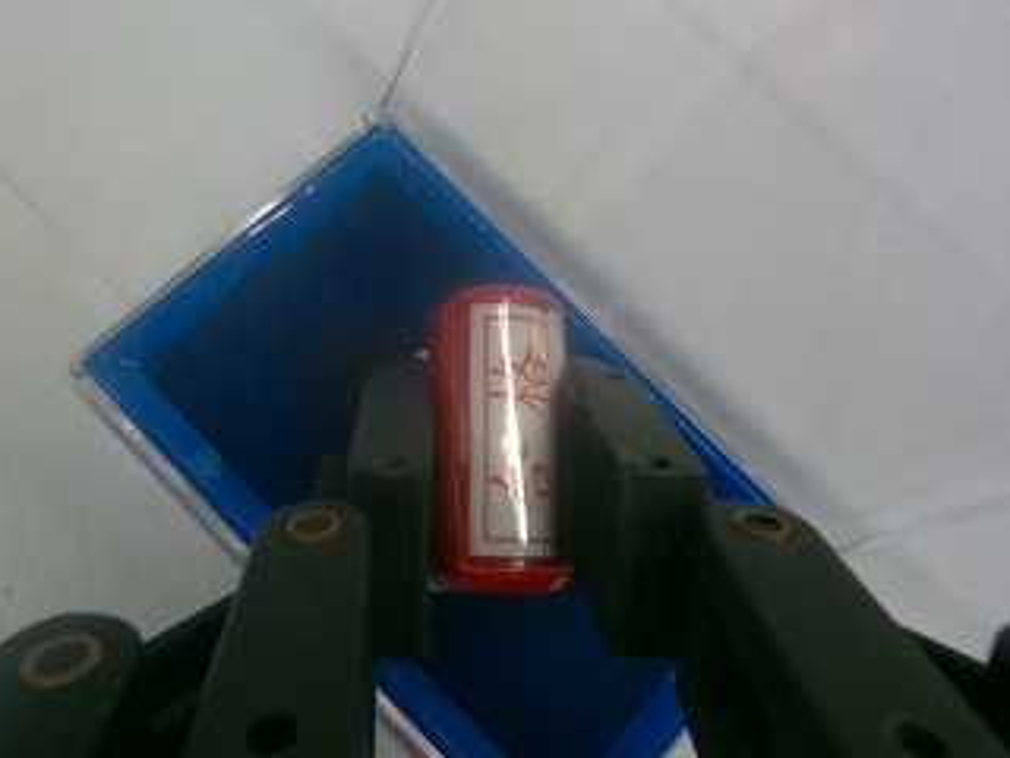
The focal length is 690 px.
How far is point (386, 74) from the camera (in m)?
0.174
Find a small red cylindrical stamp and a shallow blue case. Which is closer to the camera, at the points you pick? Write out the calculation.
Small red cylindrical stamp: pixel (497, 323), depth: about 9.9 cm
Shallow blue case: pixel (225, 377), depth: about 13.7 cm
Depths: 9.9 < 13.7
Closer to the camera: small red cylindrical stamp
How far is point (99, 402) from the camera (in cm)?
13.6
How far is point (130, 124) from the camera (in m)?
0.162
